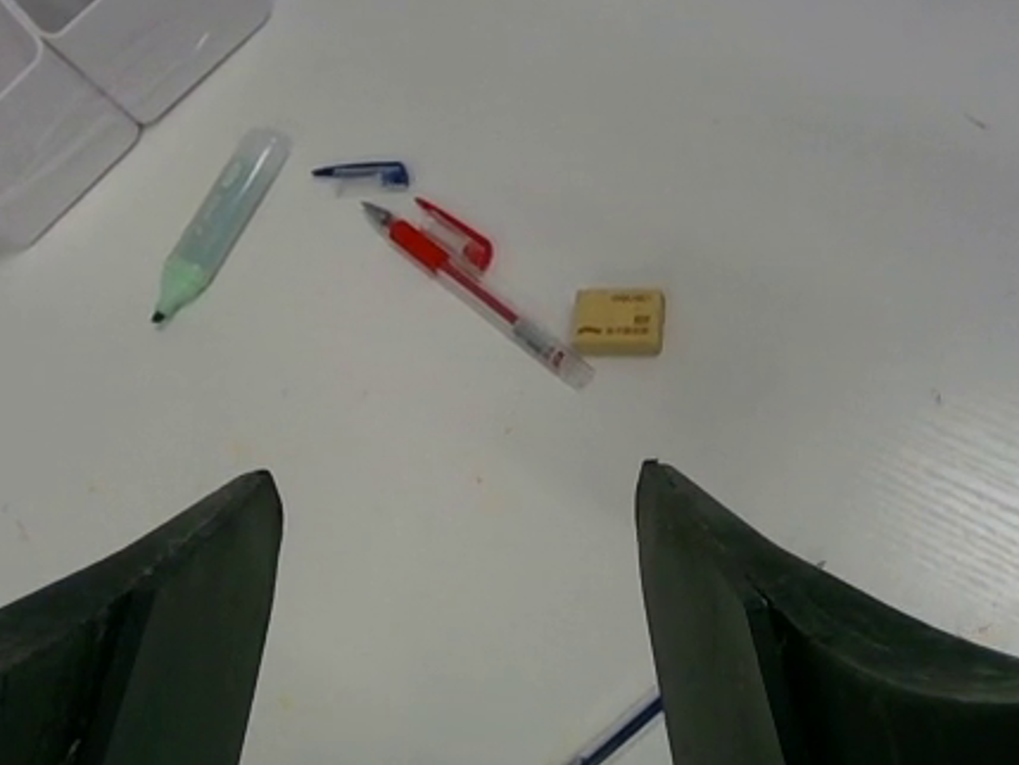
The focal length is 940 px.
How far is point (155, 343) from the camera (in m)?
0.43
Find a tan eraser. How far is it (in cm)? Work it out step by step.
Pixel: (614, 319)
Edge pixels: (573, 323), (661, 323)
Apparent size = 661 - 573 = 88 px
True size ≈ 3.3 cm
Distance from the camera = focal length * true size / apparent size = 940 * 3.3 / 88 = 35.2 cm
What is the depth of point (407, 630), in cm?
34.3
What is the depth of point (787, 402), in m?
0.33
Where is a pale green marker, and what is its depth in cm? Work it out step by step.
Pixel: (217, 224)
Edge pixels: (157, 321), (275, 132)
Apparent size = sqrt((275 - 157)^2 + (321 - 132)^2) = 223 px
True size ≈ 10.4 cm
Distance from the camera = focal length * true size / apparent size = 940 * 10.4 / 223 = 43.8 cm
